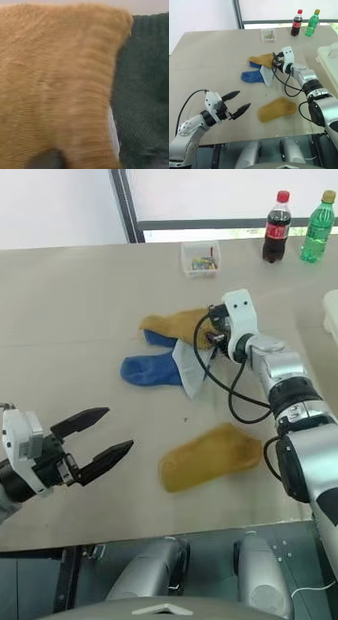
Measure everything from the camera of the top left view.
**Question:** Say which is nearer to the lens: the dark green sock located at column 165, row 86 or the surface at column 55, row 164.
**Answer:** the surface at column 55, row 164

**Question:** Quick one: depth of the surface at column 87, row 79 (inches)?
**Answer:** 3.7 in

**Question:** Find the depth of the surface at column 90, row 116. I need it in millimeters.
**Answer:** 90 mm

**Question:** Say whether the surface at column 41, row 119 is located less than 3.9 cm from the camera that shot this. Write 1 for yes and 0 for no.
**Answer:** 0

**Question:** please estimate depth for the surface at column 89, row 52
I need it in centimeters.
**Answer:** 10.2 cm

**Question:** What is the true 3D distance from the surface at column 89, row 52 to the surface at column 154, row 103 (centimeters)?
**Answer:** 4.1 cm

